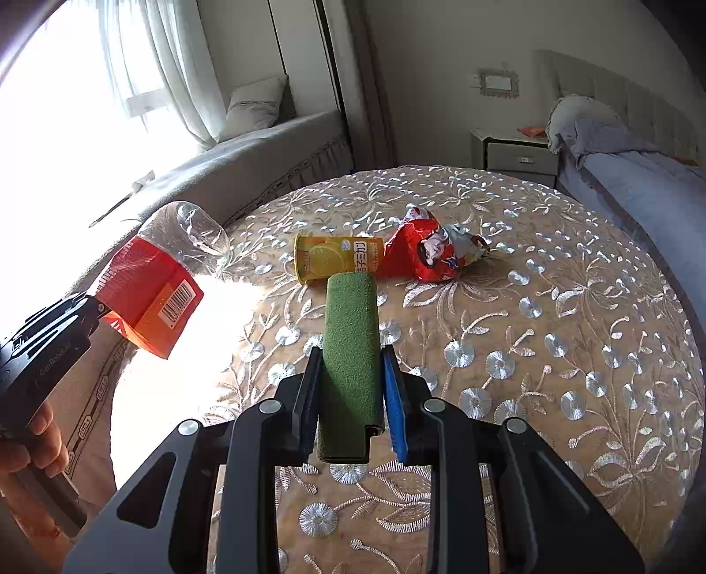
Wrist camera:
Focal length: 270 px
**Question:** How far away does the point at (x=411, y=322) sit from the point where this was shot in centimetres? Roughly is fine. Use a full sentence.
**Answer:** The point at (x=411, y=322) is at a depth of 23cm.

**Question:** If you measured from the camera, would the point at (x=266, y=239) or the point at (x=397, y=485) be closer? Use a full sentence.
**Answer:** Between the point at (x=266, y=239) and the point at (x=397, y=485), the lens is nearest to the point at (x=397, y=485).

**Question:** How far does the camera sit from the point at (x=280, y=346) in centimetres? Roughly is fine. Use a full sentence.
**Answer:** Looking through the camera, the point at (x=280, y=346) is about 23cm away.

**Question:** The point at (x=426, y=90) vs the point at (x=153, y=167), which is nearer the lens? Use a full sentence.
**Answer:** Of the point at (x=426, y=90) and the point at (x=153, y=167), the shallower in depth is the point at (x=153, y=167).

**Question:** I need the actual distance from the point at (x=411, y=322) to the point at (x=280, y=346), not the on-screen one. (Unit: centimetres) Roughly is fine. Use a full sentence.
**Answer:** distance from the point at (x=411, y=322) to the point at (x=280, y=346) is roughly 12cm

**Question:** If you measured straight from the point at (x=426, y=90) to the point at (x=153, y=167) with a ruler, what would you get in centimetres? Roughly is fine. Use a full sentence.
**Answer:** The segment joining the point at (x=426, y=90) and the point at (x=153, y=167) has a length of 157cm.

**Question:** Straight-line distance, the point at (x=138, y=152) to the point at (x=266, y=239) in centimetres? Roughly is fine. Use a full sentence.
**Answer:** The distance of the point at (x=138, y=152) from the point at (x=266, y=239) is about 105cm.

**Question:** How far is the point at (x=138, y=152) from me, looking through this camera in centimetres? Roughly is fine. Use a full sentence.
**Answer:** The camera is separated from the point at (x=138, y=152) by 80cm.

